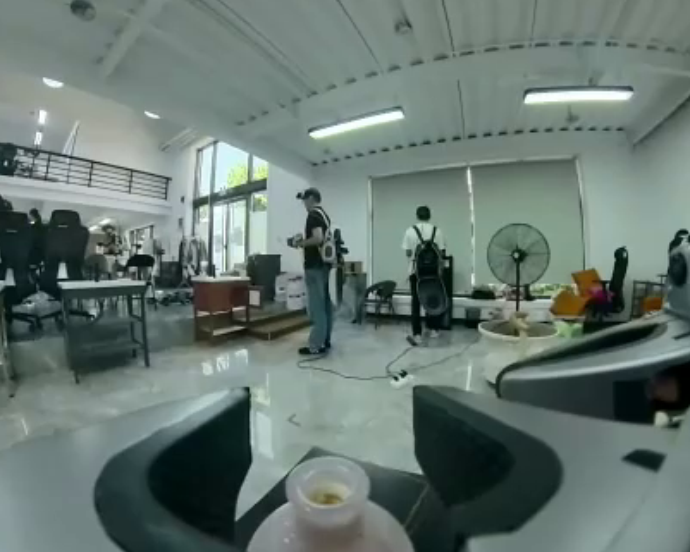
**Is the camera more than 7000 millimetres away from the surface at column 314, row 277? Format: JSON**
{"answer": false}

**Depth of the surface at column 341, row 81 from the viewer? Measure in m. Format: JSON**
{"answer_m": 2.552}

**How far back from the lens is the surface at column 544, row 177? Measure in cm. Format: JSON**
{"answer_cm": 354.8}

